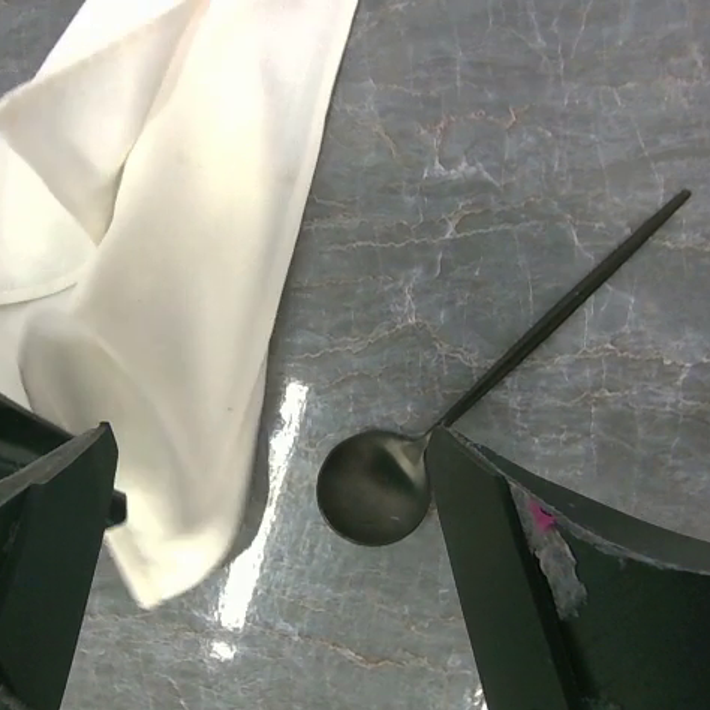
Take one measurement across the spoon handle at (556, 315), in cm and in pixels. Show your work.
Actual size ≈ 14.1 cm
Edges: (441, 424), (688, 192)
Apparent size = sqrt((688 - 441)^2 + (424 - 192)^2) = 339 px
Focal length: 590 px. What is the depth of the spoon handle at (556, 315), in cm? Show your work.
Depth = focal length * actual size / apparent size = 590 * 14.1 / 339 = 24.5 cm
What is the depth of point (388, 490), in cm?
26.0
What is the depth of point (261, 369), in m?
0.295
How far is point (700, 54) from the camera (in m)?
0.247
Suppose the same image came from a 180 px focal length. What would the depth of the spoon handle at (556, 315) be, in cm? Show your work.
Depth = focal length * actual size / apparent size = 180 * 14.1 / 339 = 7.5 cm
